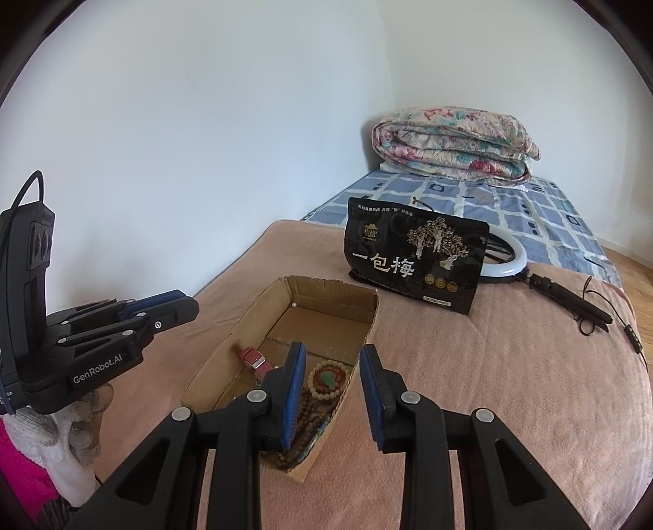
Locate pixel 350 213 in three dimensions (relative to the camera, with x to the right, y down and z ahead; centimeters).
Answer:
(3.9, -11.8, 41.6)

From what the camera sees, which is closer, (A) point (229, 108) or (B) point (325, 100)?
(A) point (229, 108)

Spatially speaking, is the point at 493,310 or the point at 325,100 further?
the point at 325,100

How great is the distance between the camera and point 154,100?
296 millimetres

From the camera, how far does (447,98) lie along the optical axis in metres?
1.012

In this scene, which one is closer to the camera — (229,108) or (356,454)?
(356,454)

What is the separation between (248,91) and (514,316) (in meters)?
0.747

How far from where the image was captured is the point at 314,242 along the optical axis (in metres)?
0.589

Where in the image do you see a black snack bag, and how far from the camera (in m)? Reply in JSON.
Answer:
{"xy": [417, 261], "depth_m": 0.374}

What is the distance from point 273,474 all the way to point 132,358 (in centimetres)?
21.5

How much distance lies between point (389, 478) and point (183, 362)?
14.00 inches

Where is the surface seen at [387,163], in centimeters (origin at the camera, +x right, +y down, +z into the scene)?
(27.0, -54.6, 102.9)

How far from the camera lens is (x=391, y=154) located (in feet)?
3.177

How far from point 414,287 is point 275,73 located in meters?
0.667

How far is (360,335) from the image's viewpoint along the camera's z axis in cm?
35.6

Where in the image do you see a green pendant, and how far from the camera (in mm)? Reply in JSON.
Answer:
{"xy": [329, 378], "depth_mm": 305}

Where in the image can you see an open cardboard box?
(369, 321)

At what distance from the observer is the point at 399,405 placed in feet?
0.231

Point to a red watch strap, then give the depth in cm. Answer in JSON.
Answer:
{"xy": [254, 358], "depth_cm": 28.3}

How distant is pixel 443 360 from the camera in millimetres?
303

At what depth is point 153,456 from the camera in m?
0.048
